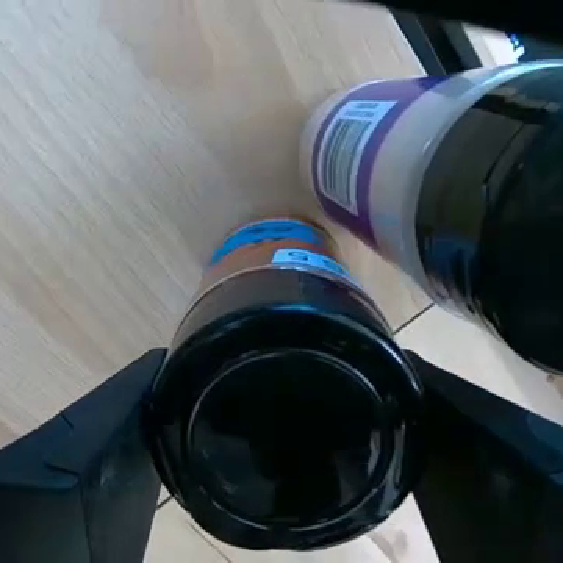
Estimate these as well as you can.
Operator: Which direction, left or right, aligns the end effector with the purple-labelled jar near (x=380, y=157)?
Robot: Right.
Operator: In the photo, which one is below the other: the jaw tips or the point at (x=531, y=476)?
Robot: The point at (x=531, y=476).
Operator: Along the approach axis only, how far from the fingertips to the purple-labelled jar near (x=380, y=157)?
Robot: 0.7 centimetres.
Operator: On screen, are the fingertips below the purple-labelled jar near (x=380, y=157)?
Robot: Yes.
